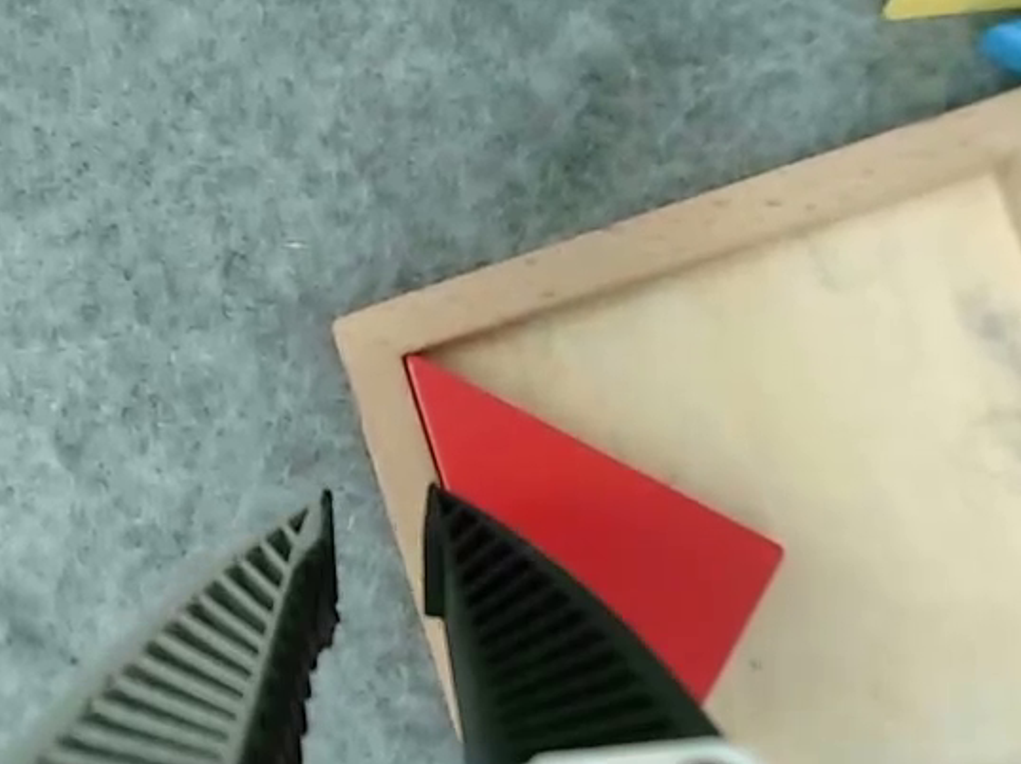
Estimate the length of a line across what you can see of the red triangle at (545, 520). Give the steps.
Physical size: about 5.5 cm
Endpoints: (436, 462), (743, 625)
Size in pixels = sqrt((743 - 436)^2 + (625 - 462)^2) = 348 px
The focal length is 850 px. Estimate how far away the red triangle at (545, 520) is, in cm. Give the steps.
Depth = focal length * physical size / size in pixels = 850 * 5.5 / 348 = 13.4 cm
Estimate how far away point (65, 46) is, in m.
0.168
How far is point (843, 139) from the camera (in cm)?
14.6
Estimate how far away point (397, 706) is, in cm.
15.3
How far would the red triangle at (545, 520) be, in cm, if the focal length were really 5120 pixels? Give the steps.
Depth = focal length * physical size / size in pixels = 5120 * 5.5 / 348 = 80.9 cm
